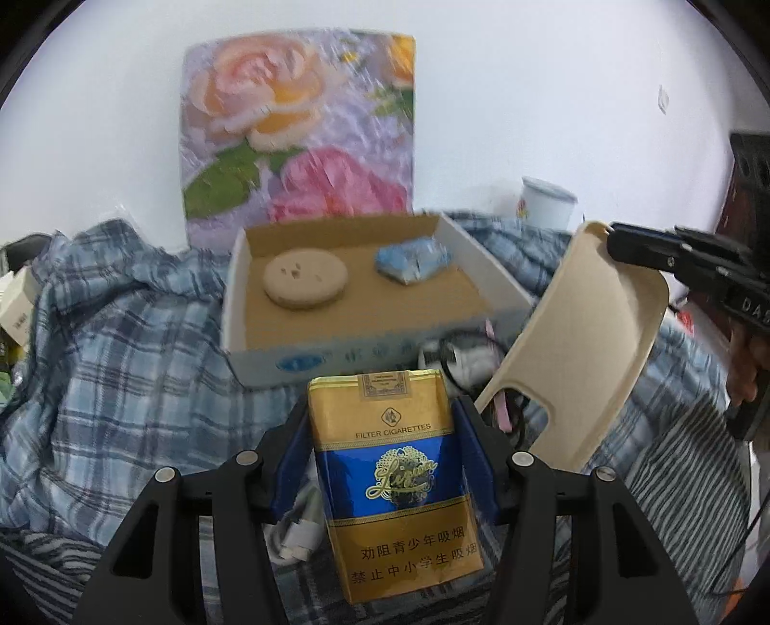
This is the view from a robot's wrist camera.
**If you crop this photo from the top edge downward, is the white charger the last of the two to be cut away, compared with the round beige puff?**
Yes.

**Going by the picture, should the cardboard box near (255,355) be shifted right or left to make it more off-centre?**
Left.

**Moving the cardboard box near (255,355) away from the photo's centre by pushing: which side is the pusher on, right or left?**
Right.

